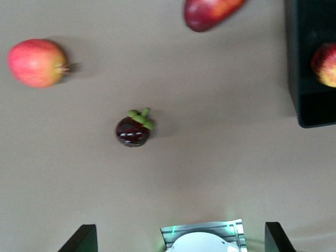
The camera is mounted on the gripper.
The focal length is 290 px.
How much farther forward along the approach axis is the mangosteen located at column 133, row 131 than the fingertips? Answer in cm.
about 33.6 cm
In the wrist view, how should the gripper be shifted to sit in line with the box located at column 309, row 15? Answer in cm.
right 18.1 cm, then up 20.4 cm
how far to strafe and how far to raise or lower to aim at the red fruit located at column 36, row 62
Answer in cm.
left 23.8 cm, then up 13.0 cm
which direction should the robot hand go, and how much, to face the mangosteen located at column 133, row 131 straight on
Answer in cm.
left 10.8 cm, then up 1.7 cm
From the tips of the fingers, how far forward along the approach axis is the red fruit located at column 36, row 62? Answer in cm.
about 27.6 cm
Distance the end effector must still advance to come level with the box located at column 309, row 15? Answer in cm.
about 30.0 cm
